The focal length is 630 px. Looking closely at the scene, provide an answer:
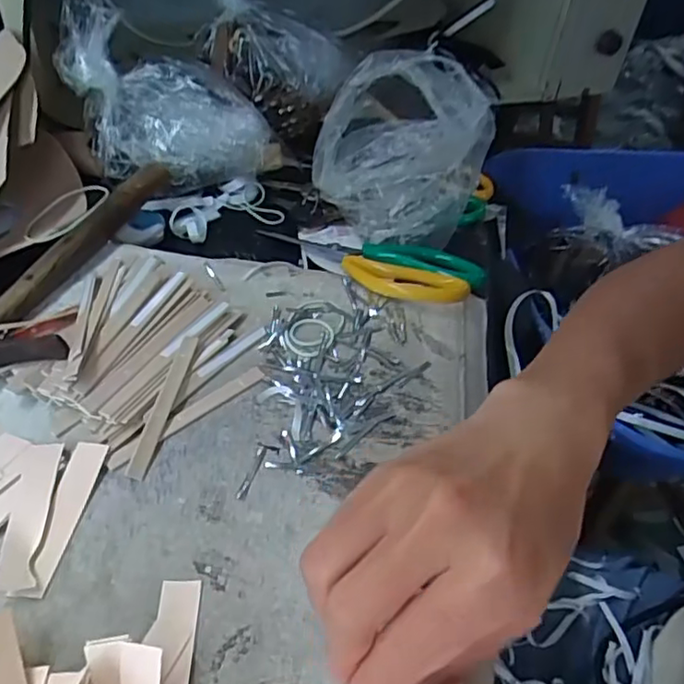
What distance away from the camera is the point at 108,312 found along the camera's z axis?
399 millimetres

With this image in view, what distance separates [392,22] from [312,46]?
22.6 centimetres

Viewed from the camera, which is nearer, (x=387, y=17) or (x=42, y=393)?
(x=42, y=393)

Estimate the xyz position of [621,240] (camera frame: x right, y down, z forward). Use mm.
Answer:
(340, -124, 764)

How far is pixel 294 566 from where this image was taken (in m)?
0.31

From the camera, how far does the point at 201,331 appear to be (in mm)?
407

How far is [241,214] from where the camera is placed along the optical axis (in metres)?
0.57

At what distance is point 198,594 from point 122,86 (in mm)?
418

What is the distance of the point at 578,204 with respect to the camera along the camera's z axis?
0.76m

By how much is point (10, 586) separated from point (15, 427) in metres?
0.10

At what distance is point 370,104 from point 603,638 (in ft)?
1.35

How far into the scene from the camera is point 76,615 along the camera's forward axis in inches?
11.43

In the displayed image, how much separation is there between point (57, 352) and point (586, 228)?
0.63 meters

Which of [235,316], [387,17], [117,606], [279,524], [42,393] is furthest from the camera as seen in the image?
[387,17]

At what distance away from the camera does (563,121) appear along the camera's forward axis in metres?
1.84

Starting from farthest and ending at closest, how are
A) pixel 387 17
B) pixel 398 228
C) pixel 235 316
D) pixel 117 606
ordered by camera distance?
pixel 387 17 → pixel 398 228 → pixel 235 316 → pixel 117 606

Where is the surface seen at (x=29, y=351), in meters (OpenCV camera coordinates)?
(-0.183, 0.006, 0.369)

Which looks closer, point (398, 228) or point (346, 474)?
point (346, 474)

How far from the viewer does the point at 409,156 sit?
47.9 cm

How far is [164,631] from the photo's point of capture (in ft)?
0.94

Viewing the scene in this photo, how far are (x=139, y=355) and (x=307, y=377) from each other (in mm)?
103

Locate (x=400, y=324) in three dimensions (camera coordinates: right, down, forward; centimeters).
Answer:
(4.0, -1.2, 43.4)

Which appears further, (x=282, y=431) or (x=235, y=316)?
(x=235, y=316)
